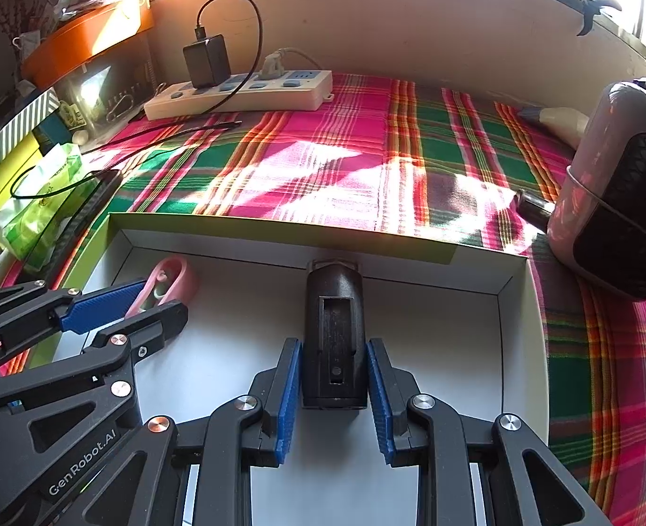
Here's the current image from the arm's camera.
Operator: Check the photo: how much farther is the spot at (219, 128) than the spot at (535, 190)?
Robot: 7.1 cm
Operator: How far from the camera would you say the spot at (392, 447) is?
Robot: 6.3 cm
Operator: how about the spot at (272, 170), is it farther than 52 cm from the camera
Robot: no
